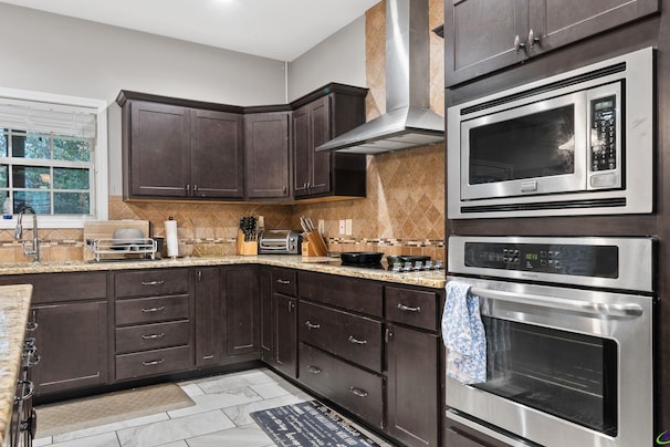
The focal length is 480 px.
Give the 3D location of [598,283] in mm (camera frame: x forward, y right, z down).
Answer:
(1548, 848, 194)

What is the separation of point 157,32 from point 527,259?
12.6 ft

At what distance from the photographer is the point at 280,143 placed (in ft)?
14.2

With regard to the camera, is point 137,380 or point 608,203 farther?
point 137,380

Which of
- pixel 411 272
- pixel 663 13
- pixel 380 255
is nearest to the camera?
pixel 663 13

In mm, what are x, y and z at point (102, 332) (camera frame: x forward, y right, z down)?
(3419, -1650, 772)

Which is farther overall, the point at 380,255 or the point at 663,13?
the point at 380,255

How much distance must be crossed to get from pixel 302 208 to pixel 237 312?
1.33m

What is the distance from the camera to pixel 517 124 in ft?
6.03

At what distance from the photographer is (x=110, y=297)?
3.44m

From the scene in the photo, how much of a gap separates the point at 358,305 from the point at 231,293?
149 centimetres

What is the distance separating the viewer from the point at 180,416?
3.05 meters

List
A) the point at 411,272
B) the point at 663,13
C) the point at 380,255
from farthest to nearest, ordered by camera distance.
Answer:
the point at 380,255, the point at 411,272, the point at 663,13

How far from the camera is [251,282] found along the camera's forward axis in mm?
3957

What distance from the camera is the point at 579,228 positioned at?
5.31 feet

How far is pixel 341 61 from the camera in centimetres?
423

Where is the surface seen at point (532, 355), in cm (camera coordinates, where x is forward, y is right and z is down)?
(177, 73, 49)

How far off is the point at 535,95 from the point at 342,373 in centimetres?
194

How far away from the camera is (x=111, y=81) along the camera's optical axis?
4126mm

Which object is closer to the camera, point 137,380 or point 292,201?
point 137,380

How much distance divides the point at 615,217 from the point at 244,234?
3417 mm

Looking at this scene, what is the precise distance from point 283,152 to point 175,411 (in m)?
2.28

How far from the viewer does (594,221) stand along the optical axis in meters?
1.58
